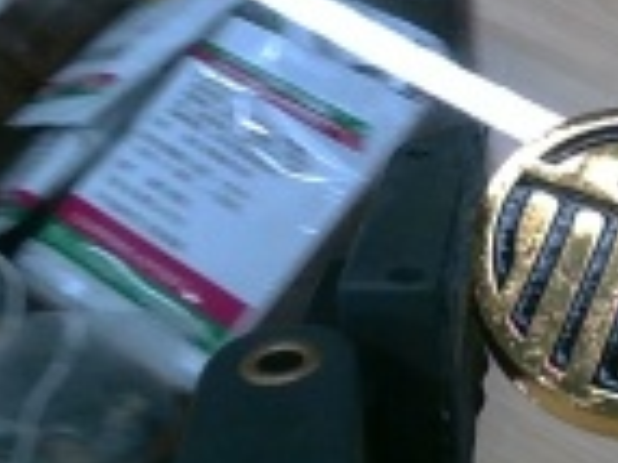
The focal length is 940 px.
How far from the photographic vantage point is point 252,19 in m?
0.256

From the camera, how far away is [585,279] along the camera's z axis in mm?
87

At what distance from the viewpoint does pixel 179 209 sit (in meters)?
0.236

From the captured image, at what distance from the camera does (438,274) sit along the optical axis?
0.241ft

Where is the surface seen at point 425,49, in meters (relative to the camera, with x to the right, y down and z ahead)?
(0.029, -0.045, 0.234)

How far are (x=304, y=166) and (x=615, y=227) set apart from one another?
14.8 cm

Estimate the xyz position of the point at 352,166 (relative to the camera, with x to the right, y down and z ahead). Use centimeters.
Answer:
(1.1, -1.5, 22.8)

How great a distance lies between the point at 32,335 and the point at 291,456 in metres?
0.168

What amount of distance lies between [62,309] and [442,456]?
158 millimetres

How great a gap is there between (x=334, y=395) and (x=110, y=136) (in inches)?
7.53

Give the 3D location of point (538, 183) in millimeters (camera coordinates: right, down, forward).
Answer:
(23, -5, 92)

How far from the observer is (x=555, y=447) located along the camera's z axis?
23.6 cm

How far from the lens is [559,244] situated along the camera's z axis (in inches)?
3.50

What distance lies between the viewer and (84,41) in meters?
0.304

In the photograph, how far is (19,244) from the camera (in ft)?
0.811

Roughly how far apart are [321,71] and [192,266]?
0.057m

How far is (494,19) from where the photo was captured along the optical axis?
30.6 centimetres
